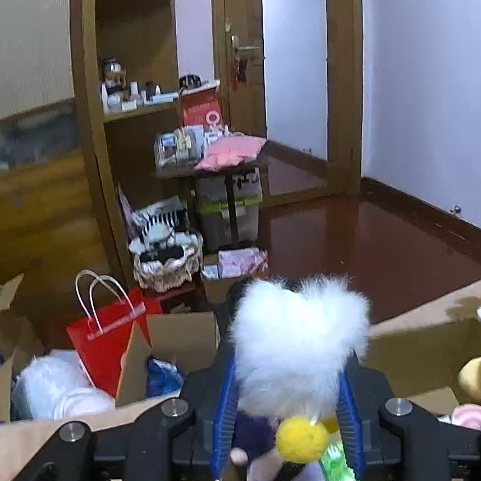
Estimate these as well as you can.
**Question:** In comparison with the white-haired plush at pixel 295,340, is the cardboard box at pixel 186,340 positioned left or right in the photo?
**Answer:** Left.

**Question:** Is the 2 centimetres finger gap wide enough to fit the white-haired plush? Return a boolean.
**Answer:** False

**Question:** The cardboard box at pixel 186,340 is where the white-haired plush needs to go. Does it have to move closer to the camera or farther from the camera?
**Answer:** Farther.

